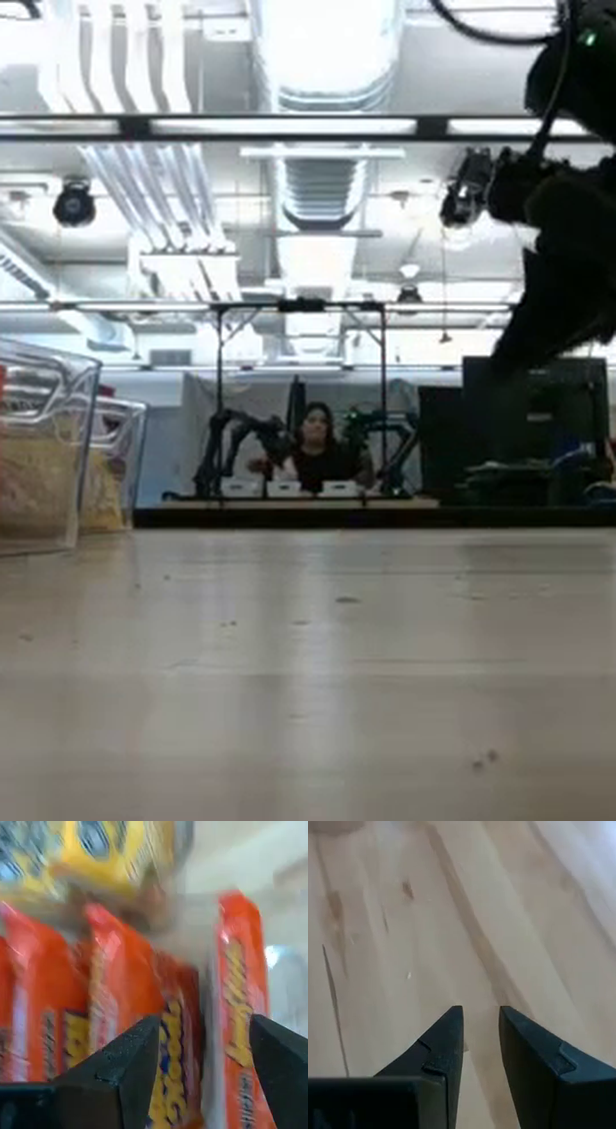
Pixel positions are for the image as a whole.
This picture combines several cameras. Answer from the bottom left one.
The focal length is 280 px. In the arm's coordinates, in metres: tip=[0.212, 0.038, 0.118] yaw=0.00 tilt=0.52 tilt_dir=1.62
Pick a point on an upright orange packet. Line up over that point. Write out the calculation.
Upright orange packet: pixel (240, 967)
Spot straight below the gripper: (197, 1026)
Gap right in the image ≈ 0.021 m
Gap up in the image ≈ 0.030 m
Image right, in the arm's axes = (cos(yaw), sin(yaw)) = (cos(0.00), sin(0.00)) = (1.000, 0.000)
Image up, in the arm's axes = (-sin(yaw), cos(yaw)) = (0.000, 1.000)
Move = gap right · image right + gap up · image up = 0.021 · (1.000, 0.000) + 0.030 · (0.000, 1.000) = (0.021, 0.030) m
Target = tip + move = (0.212, 0.038) + (0.021, 0.030) = (0.233, 0.068) m
Distance to move = √(0.021² + 0.030²) = 0.037 m
Lined up to begin with (within 0.02 m)? 0.037 ≥ 0.02, so no
